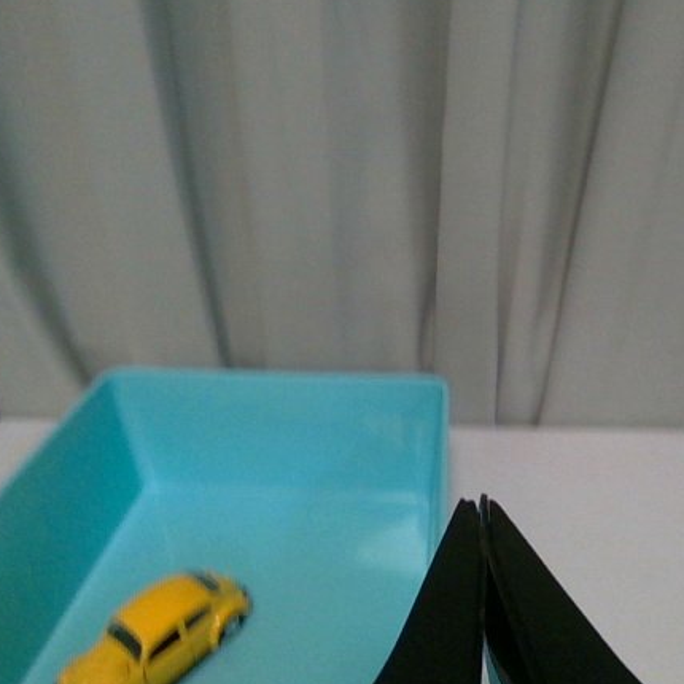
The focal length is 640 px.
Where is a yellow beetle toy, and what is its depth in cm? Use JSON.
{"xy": [151, 649], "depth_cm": 32.0}
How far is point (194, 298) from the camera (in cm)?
46.6
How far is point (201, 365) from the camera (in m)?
0.50
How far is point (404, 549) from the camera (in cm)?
43.0
